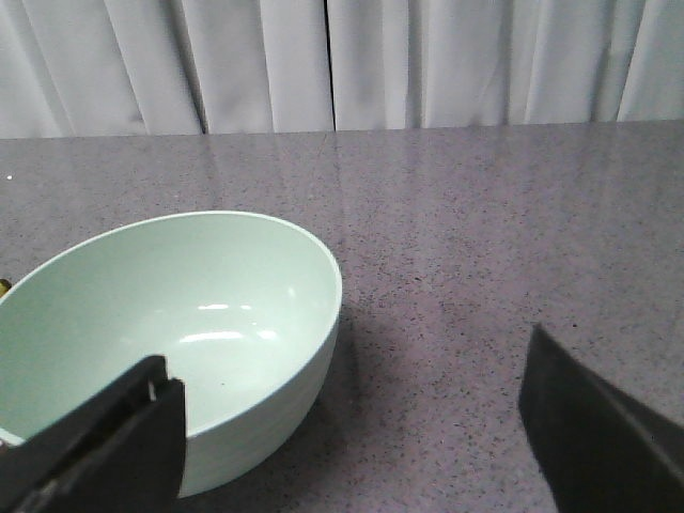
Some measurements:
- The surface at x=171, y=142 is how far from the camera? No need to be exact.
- Its depth is about 764 mm.
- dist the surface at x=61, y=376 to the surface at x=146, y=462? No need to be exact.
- Close to 265 mm.
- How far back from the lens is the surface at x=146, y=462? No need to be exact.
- 99 mm or so.
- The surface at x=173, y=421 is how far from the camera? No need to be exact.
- 112 mm.
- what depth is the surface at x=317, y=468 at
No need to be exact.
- 309 mm or so.
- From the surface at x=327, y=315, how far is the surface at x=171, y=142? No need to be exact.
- Approximately 544 mm.
